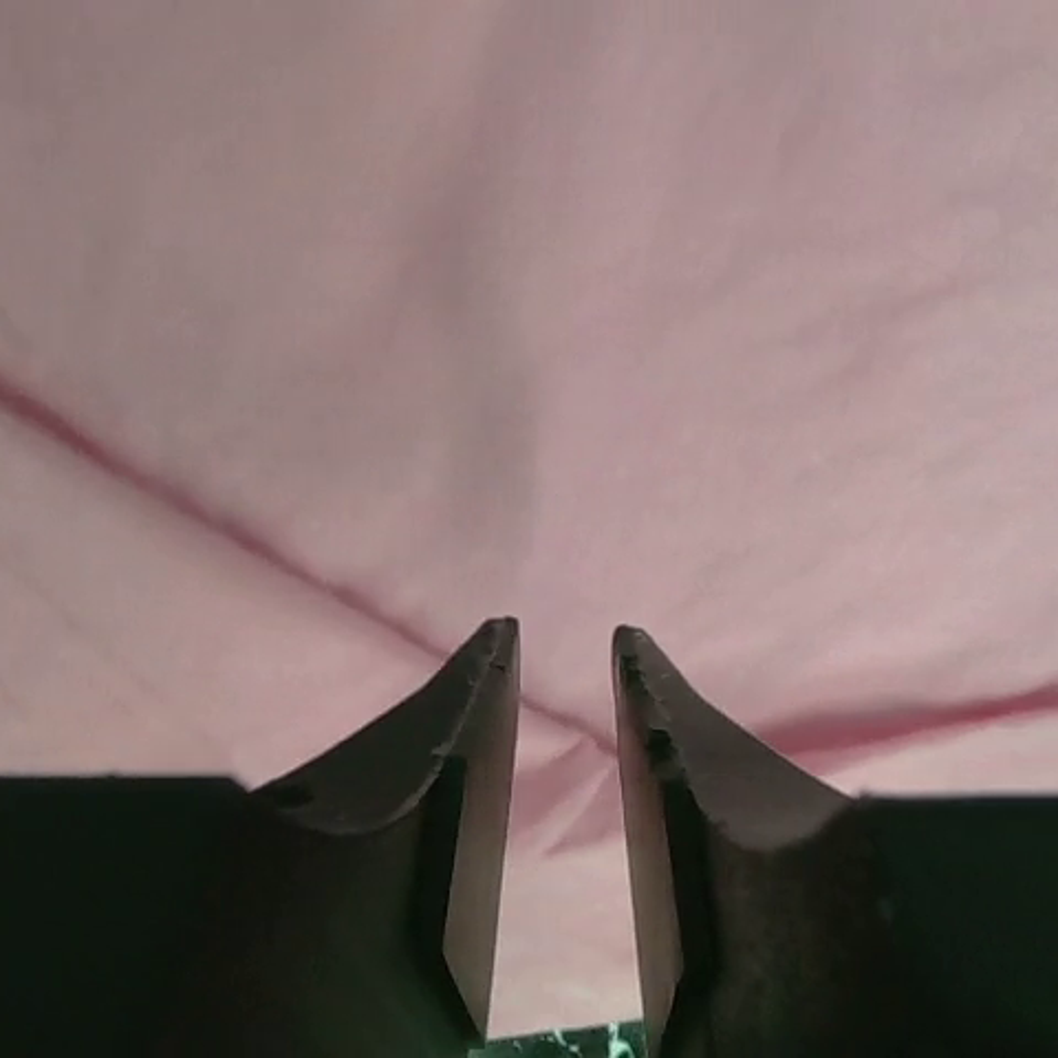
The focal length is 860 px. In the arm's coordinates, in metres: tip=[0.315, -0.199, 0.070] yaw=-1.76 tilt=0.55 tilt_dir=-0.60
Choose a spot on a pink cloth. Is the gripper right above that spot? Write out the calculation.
Pink cloth: at (821, 342)
Going straight down, the gripper lands at: (509, 533)
Gap right in the image: about 0.073 m
Gap up in the image: about 0.043 m
Image right, in the arm's axes = (cos(yaw), sin(yaw)) = (cos(-1.76), sin(-1.76)) = (-0.188, -0.982)
Image up, in the arm's axes = (-sin(yaw), cos(yaw)) = (0.982, -0.188)
Move = gap right * image right + gap up * image up = 0.073 * (-0.188, -0.982) + 0.043 * (0.982, -0.188) = (0.029, -0.080) m
Target = tip + move = (0.315, -0.199) + (0.029, -0.080) = (0.344, -0.279) m
Length of the move = sqrt(0.029^2 + (-0.080)^2) = 0.085 m
Lined up (within 0.02 m)? 0.085 >= 0.02, so no
